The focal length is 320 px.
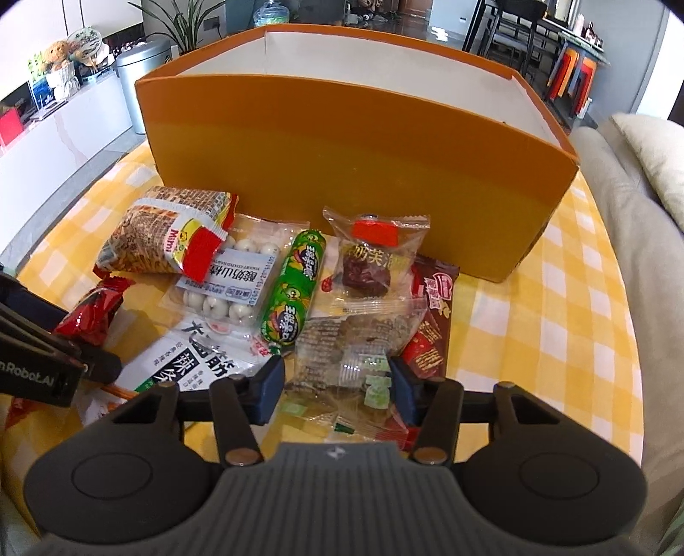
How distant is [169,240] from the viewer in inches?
6.48

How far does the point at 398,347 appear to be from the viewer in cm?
13.9

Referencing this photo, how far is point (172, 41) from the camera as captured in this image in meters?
1.212

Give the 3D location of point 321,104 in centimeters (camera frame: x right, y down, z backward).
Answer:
(-0.9, -9.8, -15.1)

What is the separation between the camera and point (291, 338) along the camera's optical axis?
167 millimetres

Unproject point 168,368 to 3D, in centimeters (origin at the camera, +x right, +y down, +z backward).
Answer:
(-9.5, 4.4, -15.7)

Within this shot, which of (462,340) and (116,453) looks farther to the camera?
(462,340)

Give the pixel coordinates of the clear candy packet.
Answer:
(342, 355)

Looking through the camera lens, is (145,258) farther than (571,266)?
No

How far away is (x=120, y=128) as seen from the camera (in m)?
1.103

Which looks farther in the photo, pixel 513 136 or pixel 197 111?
pixel 197 111

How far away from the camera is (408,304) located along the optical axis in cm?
16.8

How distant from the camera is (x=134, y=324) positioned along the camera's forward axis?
0.178 meters

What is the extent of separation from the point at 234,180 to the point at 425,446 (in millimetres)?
209

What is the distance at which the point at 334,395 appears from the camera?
0.131 m

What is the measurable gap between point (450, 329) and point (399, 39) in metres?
0.296

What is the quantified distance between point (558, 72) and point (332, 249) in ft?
9.023
